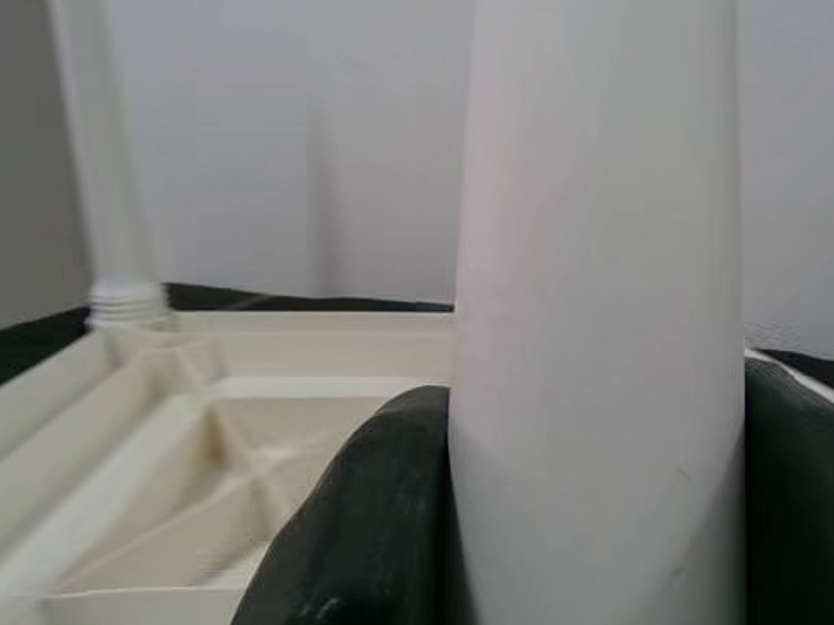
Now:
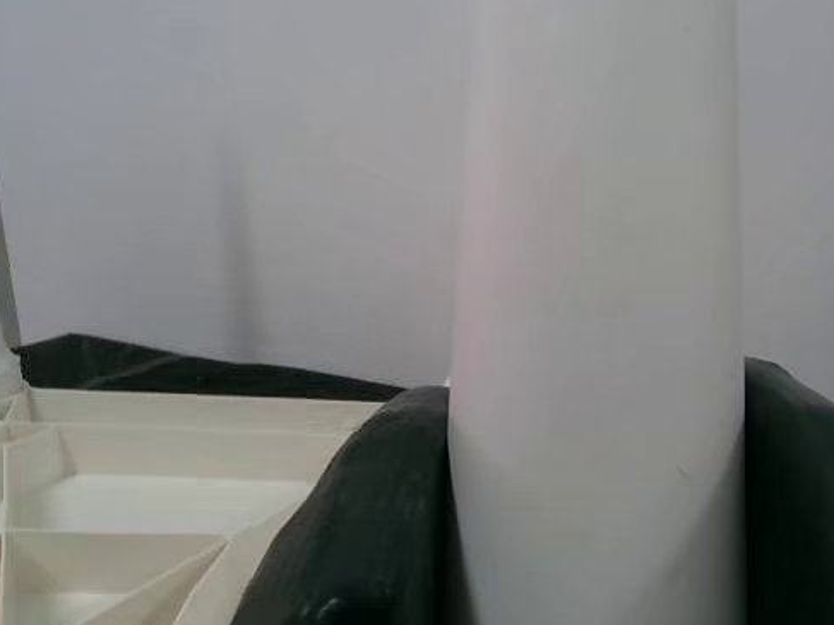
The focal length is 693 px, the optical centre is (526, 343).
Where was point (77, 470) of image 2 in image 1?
[228, 373]
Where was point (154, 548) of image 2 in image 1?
[328, 406]
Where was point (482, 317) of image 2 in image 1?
moved
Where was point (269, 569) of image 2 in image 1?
on the gripper
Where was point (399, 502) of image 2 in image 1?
on the gripper
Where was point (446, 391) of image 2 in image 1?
on the gripper
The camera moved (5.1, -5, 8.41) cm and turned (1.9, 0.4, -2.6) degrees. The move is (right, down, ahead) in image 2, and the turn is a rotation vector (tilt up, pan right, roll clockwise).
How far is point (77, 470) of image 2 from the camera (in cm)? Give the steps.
In image 1: (228, 373)
Lens distortion: small
With the camera's turn undone = (228, 373) rotated by (-1.9, -0.4, 2.6) degrees = (220, 382)
Disparity in x = 220 − 77 = 143 px
Pixels from centre = 220 − 526 = -306 px
Depth = (focal length × move right − pixels from centre × move ahead) ÷ disparity = (693 × 5.1 − (-306) × 8.41) ÷ 143 = (3534.3 − (-2573.46)) ÷ 143 = 6107.76 ÷ 143 = 42.7 cm
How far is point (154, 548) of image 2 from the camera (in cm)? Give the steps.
In image 1: (328, 406)
Lens distortion: small
With the camera's turn undone = (328, 406) rotated by (-1.9, -0.4, 2.6) degrees = (319, 420)
Disparity in x = 319 − 154 = 165 px
Pixels from centre = 319 − 526 = -207 px
Depth = (focal length × move right − pixels from centre × move ahead) ÷ disparity = (693 × 5.1 − (-207) × 8.41) ÷ 165 = (3534.3 − (-1740.87)) ÷ 165 = 5275.17 ÷ 165 = 32.0 cm
